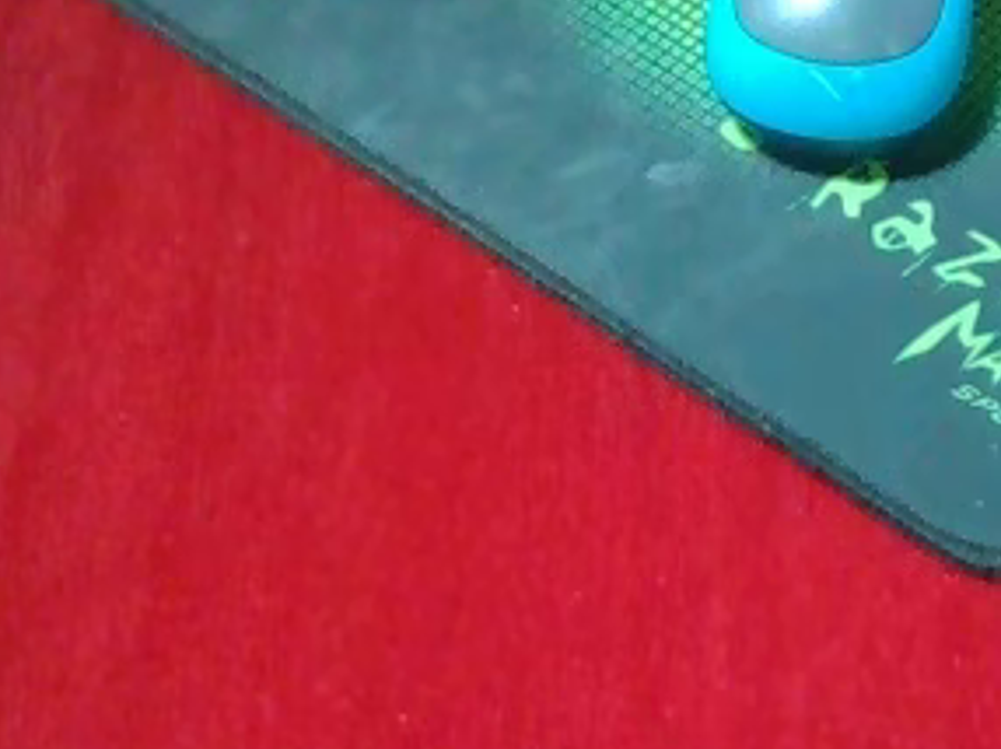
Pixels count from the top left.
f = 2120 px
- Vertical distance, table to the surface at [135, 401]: 0 cm
